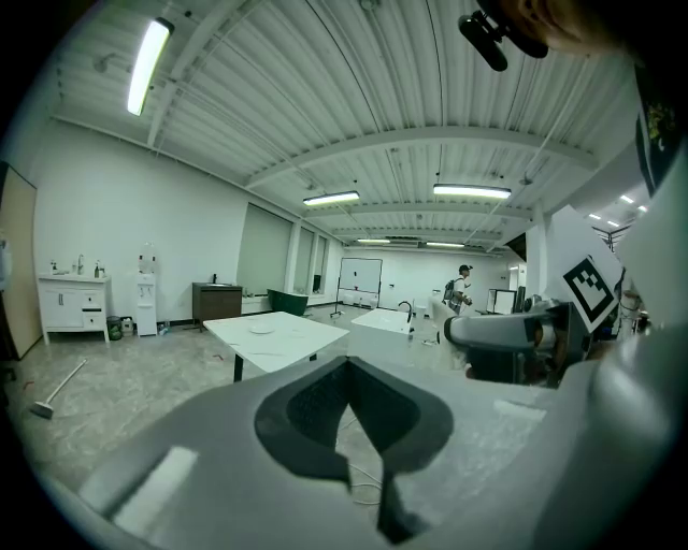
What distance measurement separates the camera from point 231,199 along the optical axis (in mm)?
2653

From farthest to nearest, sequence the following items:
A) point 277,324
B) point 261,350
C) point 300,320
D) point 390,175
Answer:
point 390,175 > point 300,320 > point 277,324 > point 261,350

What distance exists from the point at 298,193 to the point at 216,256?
2.180 meters

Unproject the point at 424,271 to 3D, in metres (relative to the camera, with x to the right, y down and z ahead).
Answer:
(2.479, -0.118, 4.842)

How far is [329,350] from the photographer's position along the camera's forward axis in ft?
7.693

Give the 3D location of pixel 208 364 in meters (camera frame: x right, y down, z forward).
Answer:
(-1.556, 1.015, 1.349)

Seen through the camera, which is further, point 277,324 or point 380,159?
point 380,159

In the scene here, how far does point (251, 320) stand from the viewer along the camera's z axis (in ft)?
3.389

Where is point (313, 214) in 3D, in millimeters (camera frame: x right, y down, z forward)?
(-910, -1690, 4276)

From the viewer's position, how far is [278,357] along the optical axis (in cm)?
63.3

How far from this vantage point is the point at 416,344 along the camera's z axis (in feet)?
9.355

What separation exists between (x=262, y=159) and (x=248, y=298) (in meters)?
2.805

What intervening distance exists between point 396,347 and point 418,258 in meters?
3.805

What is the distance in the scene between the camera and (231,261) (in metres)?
2.849

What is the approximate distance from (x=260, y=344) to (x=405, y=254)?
16.606ft

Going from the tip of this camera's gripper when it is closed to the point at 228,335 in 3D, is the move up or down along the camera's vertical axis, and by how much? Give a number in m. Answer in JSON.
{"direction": "down", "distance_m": 0.271}

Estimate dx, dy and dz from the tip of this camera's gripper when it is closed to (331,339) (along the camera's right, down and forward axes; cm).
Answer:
(-9.5, 33.7, 81.3)

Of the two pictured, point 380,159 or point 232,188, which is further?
point 232,188

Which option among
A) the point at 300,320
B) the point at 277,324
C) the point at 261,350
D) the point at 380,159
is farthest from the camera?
the point at 380,159

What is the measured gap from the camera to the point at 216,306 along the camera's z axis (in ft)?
7.268

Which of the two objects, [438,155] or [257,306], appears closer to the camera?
[438,155]

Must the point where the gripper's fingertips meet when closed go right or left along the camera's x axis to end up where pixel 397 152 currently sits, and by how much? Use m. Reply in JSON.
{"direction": "right", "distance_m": 0.690}

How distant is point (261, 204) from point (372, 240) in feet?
11.079

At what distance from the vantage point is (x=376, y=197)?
322.1cm

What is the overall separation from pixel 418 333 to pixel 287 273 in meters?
3.800

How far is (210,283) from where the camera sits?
96.50 inches

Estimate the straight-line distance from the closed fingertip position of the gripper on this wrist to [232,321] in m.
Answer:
1.160
